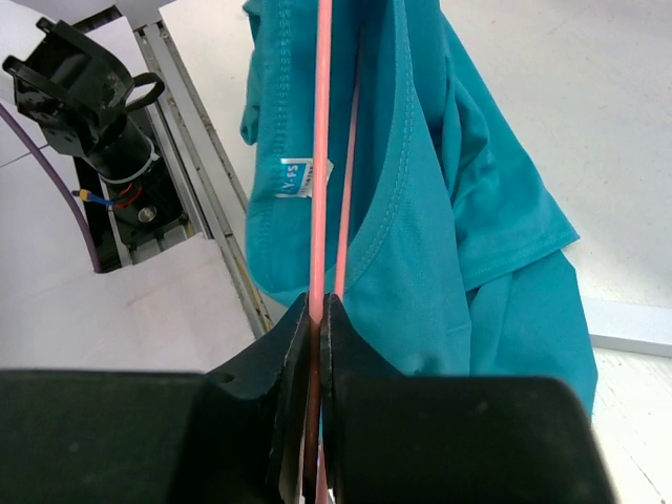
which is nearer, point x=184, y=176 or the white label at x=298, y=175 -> white label at x=298, y=175
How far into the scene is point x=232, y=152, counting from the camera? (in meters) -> 0.450
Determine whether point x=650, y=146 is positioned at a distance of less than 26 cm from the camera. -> No.
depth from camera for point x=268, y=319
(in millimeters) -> 362
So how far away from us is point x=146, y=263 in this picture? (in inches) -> 15.9
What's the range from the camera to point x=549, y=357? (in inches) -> 11.1
